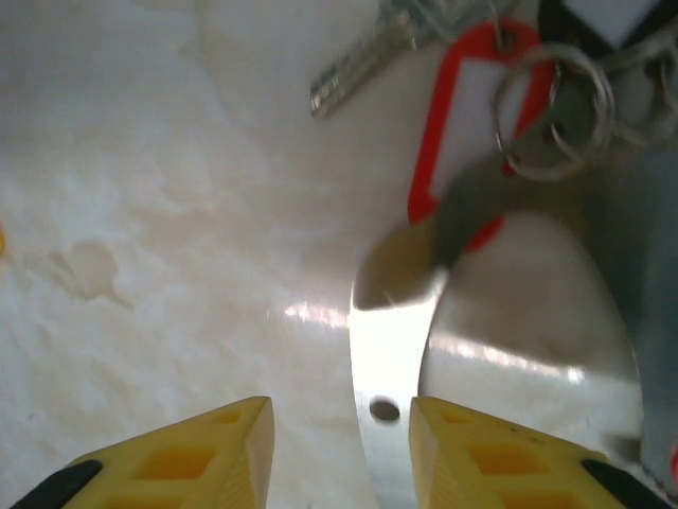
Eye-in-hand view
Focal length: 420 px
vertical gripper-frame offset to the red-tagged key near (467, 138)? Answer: up: 5.7 cm
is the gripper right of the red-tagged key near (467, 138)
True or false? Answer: false
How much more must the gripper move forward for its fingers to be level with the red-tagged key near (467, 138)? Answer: 2.3 cm
